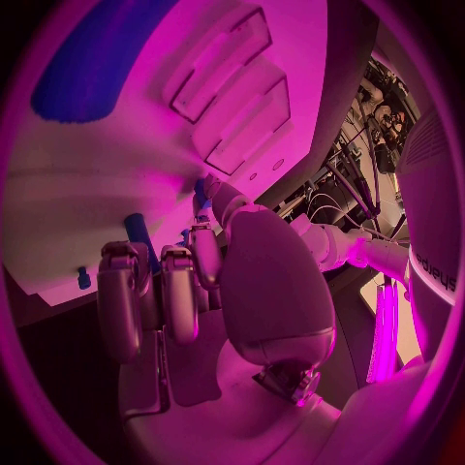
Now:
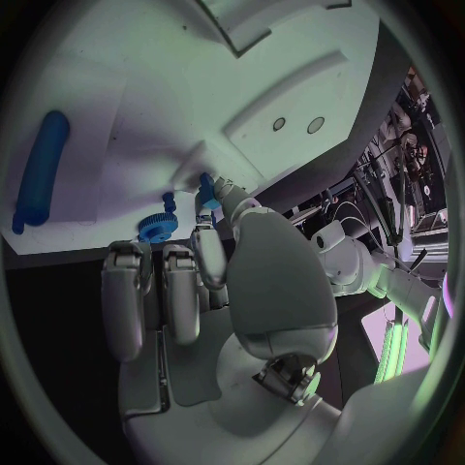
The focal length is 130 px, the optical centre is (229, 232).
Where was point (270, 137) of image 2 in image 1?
[248, 183]
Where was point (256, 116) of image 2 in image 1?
[239, 179]
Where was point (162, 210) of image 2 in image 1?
[178, 241]
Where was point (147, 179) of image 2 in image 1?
[173, 226]
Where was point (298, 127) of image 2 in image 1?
[266, 171]
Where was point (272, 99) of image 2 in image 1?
[247, 168]
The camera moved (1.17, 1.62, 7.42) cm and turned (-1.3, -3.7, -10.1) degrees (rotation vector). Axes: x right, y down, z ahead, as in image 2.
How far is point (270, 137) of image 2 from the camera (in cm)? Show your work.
Match in image 1: (248, 183)
Lens distortion: too large to triangulate
Depth ≈ 10.3 cm
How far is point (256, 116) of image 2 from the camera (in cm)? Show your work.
Match in image 1: (239, 179)
Lens distortion: too large to triangulate
Depth ≈ 8.1 cm
